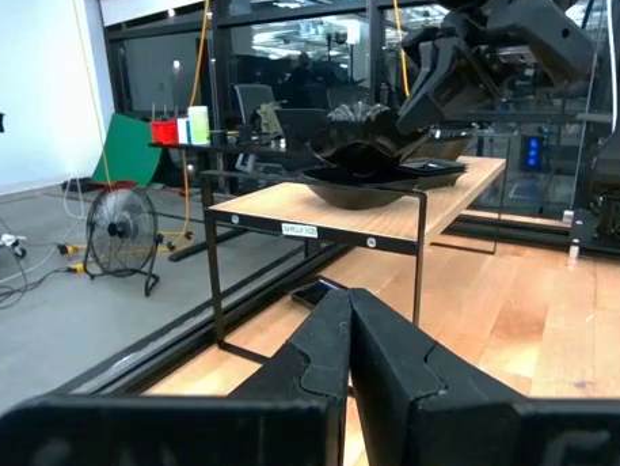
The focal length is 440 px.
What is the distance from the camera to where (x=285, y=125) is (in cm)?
271.0

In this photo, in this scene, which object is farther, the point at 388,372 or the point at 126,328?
the point at 126,328

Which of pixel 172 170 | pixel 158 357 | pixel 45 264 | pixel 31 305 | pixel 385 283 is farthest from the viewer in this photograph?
pixel 172 170

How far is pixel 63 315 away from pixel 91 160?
3.169 meters

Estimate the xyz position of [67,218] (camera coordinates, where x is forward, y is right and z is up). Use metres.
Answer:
(4.109, -2.295, 0.141)

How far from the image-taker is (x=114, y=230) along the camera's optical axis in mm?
2728

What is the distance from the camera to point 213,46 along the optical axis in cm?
400.0

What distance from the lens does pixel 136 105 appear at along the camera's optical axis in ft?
15.655

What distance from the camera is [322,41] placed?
3788 mm

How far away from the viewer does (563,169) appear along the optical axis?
302.1 centimetres

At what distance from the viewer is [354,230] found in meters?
0.332

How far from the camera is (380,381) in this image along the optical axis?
2.85 inches

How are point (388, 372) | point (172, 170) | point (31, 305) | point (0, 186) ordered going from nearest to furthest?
point (388, 372)
point (31, 305)
point (0, 186)
point (172, 170)

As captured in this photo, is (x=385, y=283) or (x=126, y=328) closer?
(x=385, y=283)

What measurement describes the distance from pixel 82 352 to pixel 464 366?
2.315 metres

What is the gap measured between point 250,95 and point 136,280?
1.760 meters

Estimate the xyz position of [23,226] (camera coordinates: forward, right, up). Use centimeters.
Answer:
(384.8, -254.1, 6.0)

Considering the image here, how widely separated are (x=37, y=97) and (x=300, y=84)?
2706 mm

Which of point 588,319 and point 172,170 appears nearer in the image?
point 588,319

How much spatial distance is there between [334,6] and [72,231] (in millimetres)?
2922

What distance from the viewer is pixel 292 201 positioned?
42.0cm

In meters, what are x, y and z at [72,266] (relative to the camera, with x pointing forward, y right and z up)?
(3.036, -1.657, -0.237)

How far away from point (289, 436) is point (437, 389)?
0.103 ft
